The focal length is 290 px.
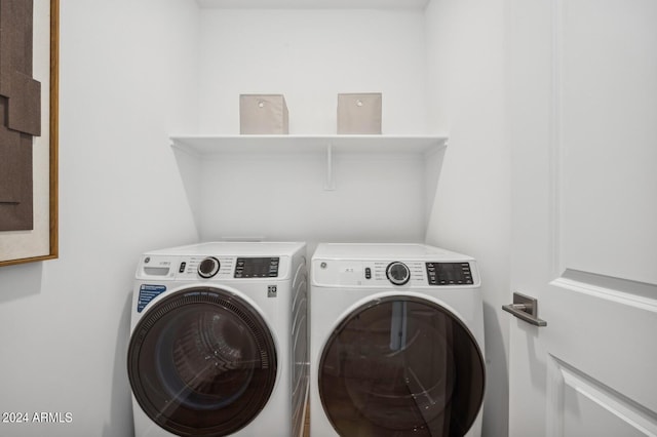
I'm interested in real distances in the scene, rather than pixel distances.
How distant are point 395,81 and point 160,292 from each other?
188 cm

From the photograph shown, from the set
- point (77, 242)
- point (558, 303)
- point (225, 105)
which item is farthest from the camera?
point (225, 105)

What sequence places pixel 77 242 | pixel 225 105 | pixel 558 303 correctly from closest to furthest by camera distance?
pixel 558 303 → pixel 77 242 → pixel 225 105

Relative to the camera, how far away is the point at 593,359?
67 centimetres

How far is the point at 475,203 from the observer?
1.34m

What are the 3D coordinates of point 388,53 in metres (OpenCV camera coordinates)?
(0.41, -1.13, 1.98)

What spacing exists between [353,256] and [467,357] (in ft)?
1.89

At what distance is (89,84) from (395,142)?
142 centimetres

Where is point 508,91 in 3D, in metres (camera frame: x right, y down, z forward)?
(0.69, -0.48, 1.10)

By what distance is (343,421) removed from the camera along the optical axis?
1121mm

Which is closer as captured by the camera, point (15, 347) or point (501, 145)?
point (15, 347)

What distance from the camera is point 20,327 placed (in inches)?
33.9

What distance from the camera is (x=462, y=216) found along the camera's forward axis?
58.0 inches

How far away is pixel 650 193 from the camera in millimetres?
560

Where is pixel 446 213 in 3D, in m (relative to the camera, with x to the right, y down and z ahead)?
(0.68, -0.03, 1.66)

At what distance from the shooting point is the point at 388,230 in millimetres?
1976

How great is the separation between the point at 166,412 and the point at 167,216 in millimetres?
932

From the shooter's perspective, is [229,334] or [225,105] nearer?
[229,334]

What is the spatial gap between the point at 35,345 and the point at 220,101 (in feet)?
5.34

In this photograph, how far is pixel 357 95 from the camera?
1.62 meters

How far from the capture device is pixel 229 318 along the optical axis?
1.16 metres

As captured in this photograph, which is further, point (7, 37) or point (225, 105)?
point (225, 105)

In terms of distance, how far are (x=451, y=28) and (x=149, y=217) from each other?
74.6 inches
